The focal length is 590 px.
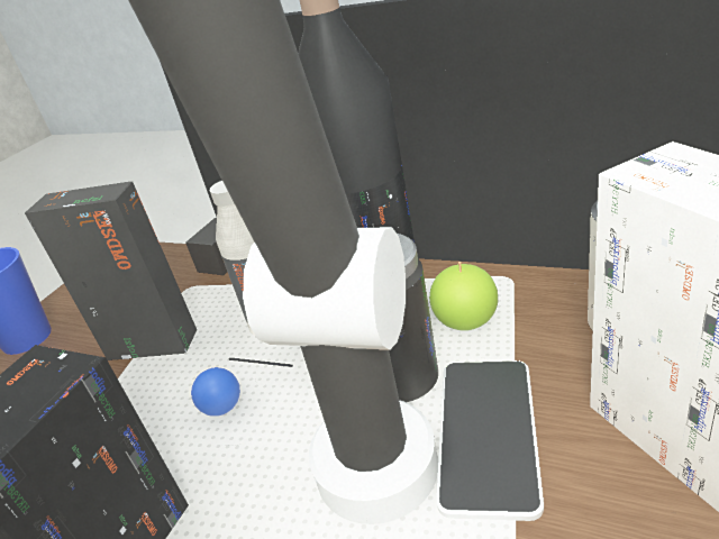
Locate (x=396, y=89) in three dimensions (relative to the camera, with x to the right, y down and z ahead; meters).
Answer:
(0.051, -0.250, 0.819)

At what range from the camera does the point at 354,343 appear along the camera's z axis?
33.2 centimetres

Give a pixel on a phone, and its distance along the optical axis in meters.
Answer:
(488, 444), 0.443 meters

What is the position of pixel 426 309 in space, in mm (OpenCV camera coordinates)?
(53, 32, 469)

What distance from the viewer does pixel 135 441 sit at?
40.1 cm

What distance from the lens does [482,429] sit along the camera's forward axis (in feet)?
1.494

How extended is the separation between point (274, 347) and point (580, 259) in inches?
19.47

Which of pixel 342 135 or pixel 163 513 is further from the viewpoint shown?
pixel 342 135

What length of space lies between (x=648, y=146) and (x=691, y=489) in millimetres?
476

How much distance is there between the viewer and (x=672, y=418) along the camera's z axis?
0.381 metres

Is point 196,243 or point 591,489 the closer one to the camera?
point 591,489

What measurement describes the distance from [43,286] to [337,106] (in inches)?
81.49

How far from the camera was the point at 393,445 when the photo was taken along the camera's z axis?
407 mm

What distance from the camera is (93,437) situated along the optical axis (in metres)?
0.369

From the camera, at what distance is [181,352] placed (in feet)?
2.027

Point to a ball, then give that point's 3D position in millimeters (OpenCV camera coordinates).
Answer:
[215,391], at (-124, 105, 508)

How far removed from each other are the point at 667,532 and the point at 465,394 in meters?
0.170

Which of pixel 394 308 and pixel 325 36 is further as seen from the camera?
pixel 325 36

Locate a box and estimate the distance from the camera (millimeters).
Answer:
[115,270], 564 millimeters

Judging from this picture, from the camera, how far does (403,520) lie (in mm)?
413
